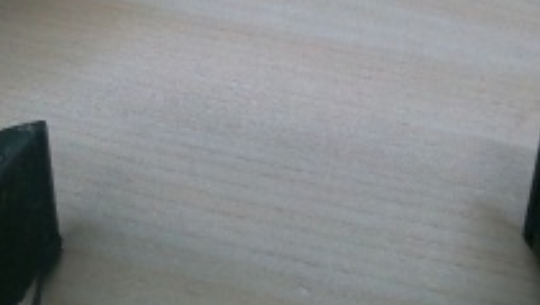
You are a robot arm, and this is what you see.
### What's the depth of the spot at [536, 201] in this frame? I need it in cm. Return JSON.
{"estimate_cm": 9.1}

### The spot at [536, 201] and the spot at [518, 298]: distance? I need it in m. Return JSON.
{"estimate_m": 0.020}

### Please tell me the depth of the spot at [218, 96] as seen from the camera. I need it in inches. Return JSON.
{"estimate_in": 4.5}

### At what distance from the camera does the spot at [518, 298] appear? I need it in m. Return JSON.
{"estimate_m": 0.100}

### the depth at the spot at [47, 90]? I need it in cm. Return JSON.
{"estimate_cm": 11.2}

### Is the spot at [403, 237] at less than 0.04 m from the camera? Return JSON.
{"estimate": false}

